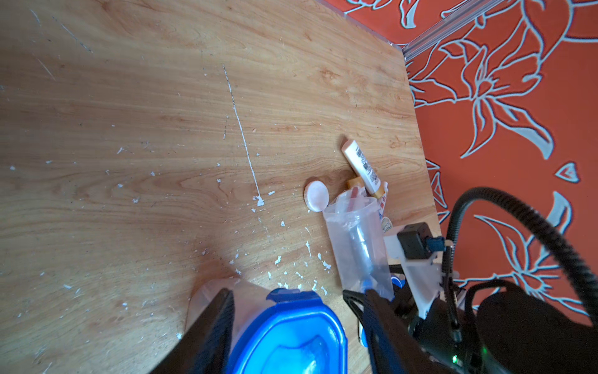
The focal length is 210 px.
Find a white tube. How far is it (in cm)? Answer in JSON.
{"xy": [352, 151], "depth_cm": 37.6}
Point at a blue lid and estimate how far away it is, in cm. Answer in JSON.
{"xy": [293, 340], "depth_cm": 11.7}
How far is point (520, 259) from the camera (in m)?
0.544
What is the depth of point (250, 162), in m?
0.277
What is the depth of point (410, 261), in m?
0.253
